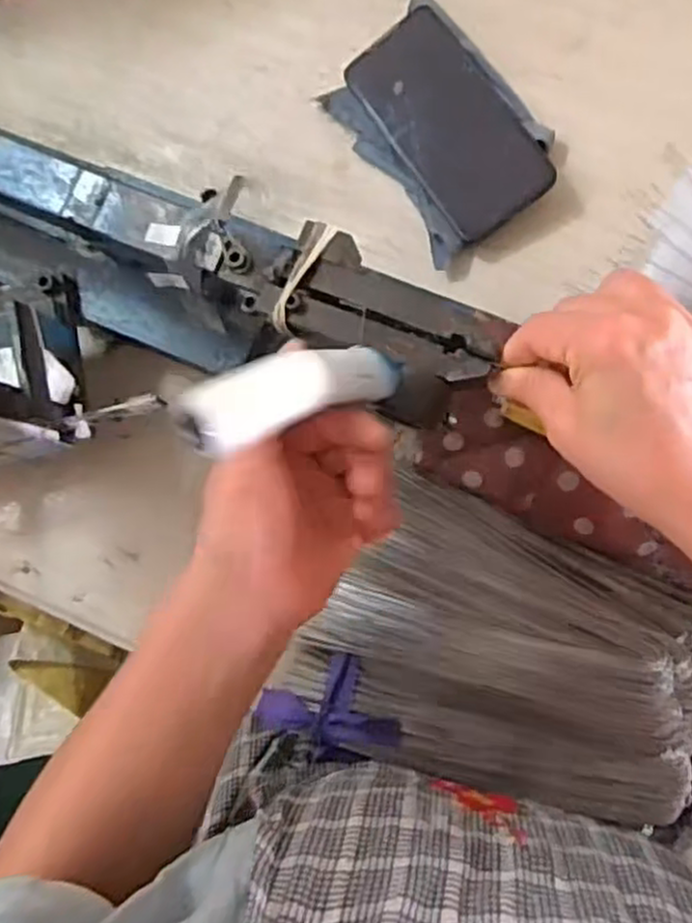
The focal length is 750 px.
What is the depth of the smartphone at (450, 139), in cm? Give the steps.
Opposite edges: (382, 34), (517, 214)
Real size parallel to the image plane ≈ 15.5 cm
Size in the image = √((517 - 382)² + (214 - 34)²) = 225 px
Distance = focal length × real size / size in the image = 750 × 15.5 / 225 = 51.7 cm
